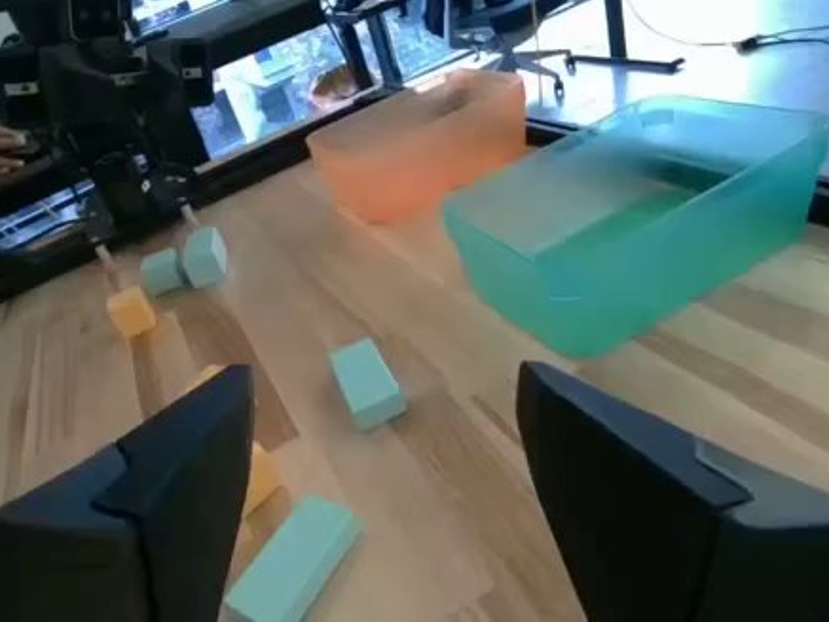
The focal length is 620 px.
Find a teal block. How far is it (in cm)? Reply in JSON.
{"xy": [277, 586], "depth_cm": 26.2}
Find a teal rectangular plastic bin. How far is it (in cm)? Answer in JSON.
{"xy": [674, 234], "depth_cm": 30.5}
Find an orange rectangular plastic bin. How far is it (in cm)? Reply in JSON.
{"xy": [425, 141], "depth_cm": 52.3}
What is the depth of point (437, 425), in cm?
33.1
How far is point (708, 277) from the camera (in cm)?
33.5
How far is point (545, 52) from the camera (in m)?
3.369
